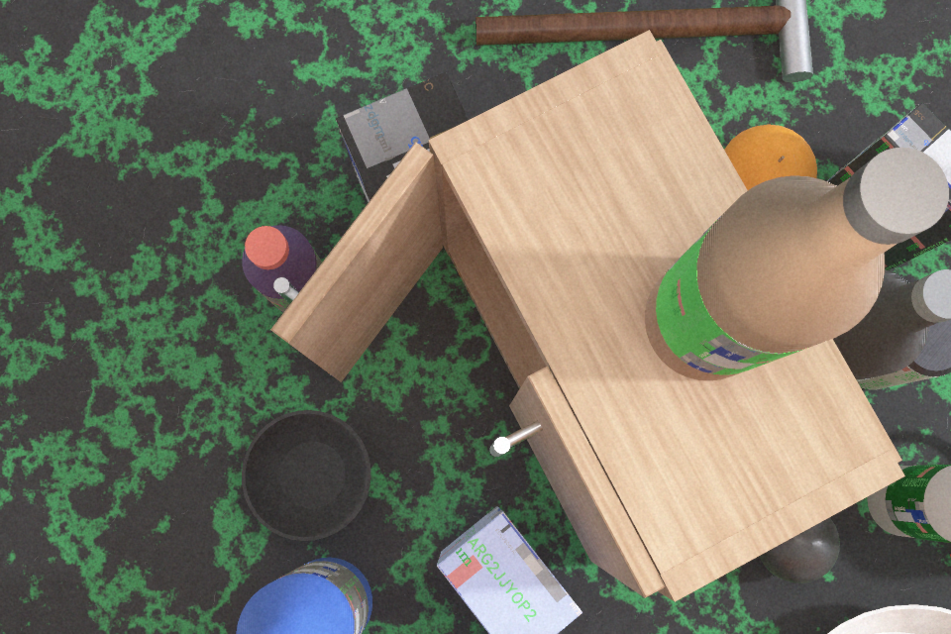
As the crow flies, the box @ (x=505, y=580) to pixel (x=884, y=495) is 343 millimeters.
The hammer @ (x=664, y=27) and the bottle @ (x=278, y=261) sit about 423 millimeters from each other.
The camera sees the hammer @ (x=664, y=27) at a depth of 959 millimeters.
